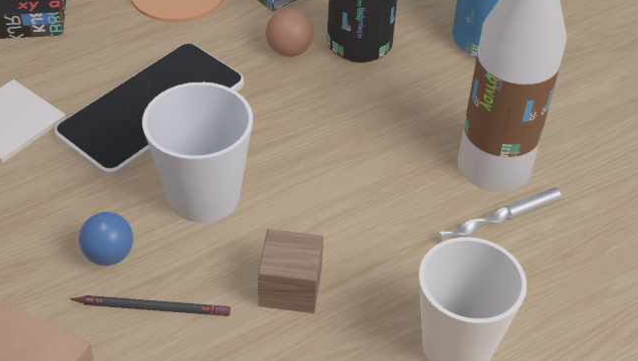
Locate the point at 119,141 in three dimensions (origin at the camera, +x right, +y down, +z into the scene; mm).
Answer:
(-163, -32, 829)

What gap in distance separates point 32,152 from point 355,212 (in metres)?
0.27

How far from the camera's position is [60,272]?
29.42 inches

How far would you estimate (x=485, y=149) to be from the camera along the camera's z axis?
787 millimetres

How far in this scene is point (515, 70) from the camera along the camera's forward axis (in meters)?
0.72

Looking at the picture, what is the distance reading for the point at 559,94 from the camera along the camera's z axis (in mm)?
895

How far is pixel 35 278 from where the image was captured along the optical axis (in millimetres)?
743

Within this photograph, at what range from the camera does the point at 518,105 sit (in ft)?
2.45

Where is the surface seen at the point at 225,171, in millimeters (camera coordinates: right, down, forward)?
(-68, -7, 739)

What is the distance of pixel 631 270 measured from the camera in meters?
0.77

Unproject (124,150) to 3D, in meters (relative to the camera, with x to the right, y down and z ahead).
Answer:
(-0.158, -0.024, 0.823)

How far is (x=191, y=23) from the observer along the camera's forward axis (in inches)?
37.35

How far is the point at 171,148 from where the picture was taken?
789 millimetres
